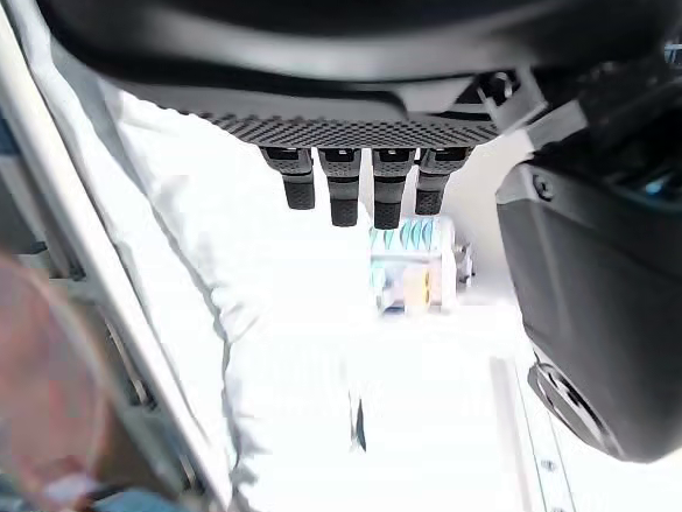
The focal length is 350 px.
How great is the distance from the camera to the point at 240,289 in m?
0.51

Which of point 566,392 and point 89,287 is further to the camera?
point 89,287

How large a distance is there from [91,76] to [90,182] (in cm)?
10.1

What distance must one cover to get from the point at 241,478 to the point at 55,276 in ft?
1.37

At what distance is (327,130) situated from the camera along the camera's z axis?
0.08 m

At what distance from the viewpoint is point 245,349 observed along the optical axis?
540 mm

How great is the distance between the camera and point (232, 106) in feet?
0.21

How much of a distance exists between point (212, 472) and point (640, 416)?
0.66m

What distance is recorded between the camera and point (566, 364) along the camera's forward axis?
0.246 feet

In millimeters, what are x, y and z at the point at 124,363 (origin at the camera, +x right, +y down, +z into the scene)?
(-281, 140, 478)

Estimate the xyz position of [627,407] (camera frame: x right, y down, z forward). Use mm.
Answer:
(56, 30, 65)

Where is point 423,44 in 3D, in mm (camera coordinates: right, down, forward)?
(12, -31, 52)

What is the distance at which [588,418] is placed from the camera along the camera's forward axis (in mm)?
75

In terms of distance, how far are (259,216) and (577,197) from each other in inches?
19.31

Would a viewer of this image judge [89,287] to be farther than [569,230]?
Yes

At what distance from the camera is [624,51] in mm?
50

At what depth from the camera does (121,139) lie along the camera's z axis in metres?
0.38

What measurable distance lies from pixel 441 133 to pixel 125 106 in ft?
1.26

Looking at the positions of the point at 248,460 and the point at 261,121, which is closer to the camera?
the point at 261,121

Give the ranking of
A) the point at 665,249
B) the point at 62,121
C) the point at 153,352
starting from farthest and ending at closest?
the point at 153,352
the point at 62,121
the point at 665,249

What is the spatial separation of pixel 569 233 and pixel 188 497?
2.445ft

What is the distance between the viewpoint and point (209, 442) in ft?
1.82

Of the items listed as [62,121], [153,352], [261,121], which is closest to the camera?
[261,121]
